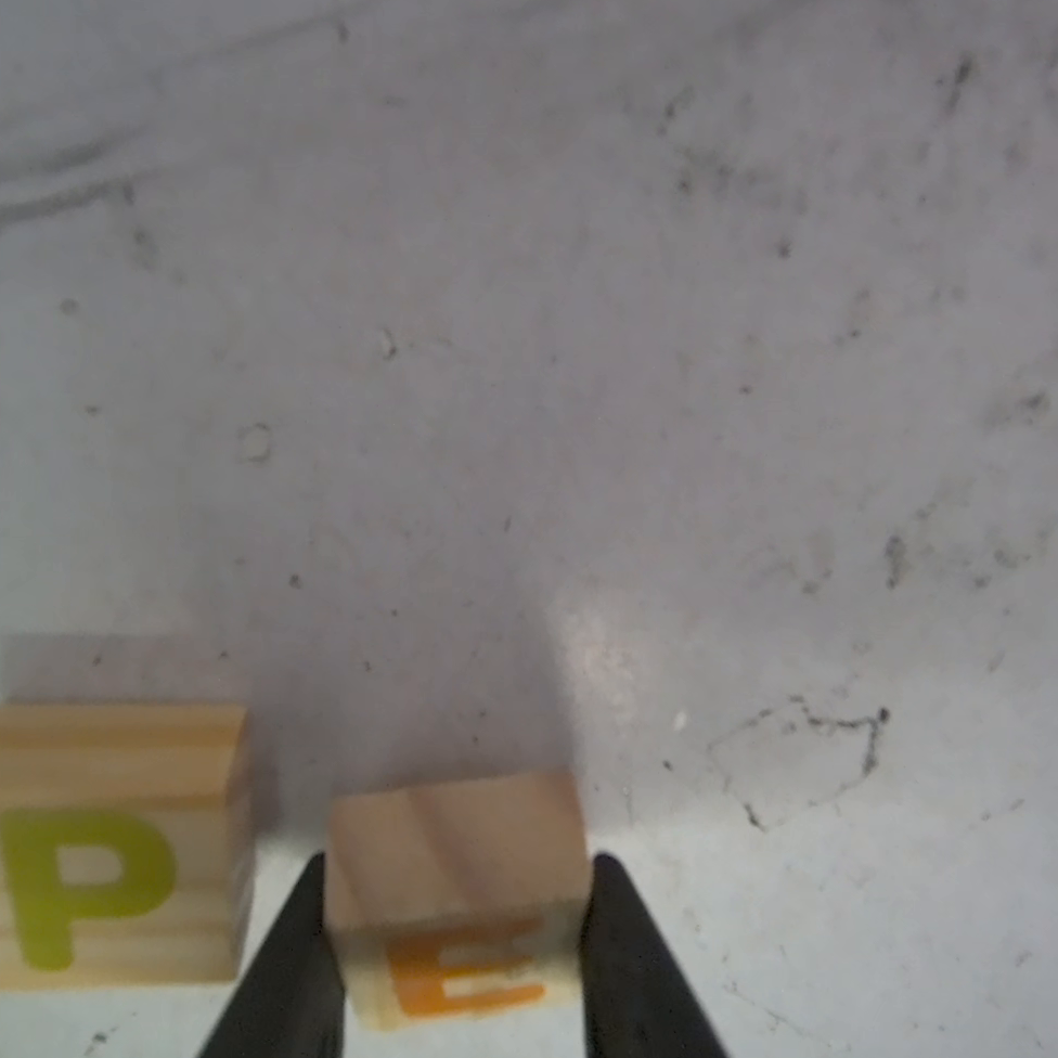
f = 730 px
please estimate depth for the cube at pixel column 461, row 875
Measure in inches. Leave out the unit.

3.3

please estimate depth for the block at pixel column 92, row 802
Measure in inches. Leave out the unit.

3.1

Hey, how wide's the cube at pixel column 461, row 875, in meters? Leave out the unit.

0.030

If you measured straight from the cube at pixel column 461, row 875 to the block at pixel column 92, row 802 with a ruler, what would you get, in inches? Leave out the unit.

1.6

